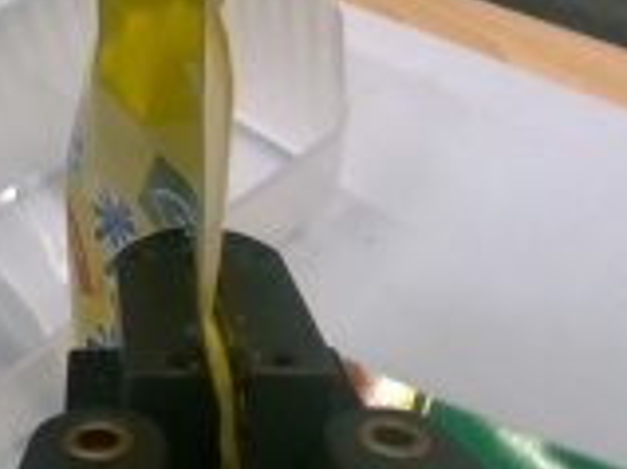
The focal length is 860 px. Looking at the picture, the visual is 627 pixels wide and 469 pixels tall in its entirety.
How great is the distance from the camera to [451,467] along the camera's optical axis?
70 mm

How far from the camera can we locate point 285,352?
82 mm

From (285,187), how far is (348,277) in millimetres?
49

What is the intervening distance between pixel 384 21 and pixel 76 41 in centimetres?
17.6

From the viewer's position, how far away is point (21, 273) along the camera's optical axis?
1.258ft

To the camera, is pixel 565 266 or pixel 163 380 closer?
pixel 163 380

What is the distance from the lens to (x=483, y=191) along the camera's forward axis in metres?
0.398

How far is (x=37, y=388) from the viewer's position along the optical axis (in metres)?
0.302

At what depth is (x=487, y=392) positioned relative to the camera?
0.330 m

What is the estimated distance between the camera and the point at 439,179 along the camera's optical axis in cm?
40.5

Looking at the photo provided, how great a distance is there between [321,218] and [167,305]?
1.000 feet

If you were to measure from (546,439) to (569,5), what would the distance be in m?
1.396

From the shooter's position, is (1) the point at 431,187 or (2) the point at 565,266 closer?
(2) the point at 565,266

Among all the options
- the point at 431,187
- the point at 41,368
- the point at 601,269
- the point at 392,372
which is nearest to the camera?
the point at 41,368

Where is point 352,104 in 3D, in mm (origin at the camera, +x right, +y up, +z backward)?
(17, 65, -446)

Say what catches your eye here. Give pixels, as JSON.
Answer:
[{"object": "yellow pouch", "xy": [151, 76]}]

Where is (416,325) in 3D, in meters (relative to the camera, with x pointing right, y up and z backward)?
(0.038, -0.036, -0.352)

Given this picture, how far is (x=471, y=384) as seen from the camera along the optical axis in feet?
1.093
